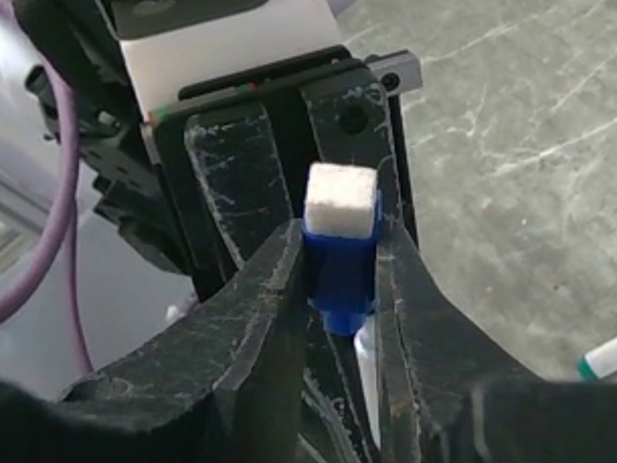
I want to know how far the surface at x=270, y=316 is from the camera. Maybe 0.099 metres.
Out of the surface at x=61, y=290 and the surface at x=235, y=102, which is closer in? It's the surface at x=235, y=102.
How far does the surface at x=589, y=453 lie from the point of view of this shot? About 0.032 metres from the camera.
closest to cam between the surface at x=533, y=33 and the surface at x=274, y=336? The surface at x=274, y=336.
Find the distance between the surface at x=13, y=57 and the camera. 0.344 metres, roughly.
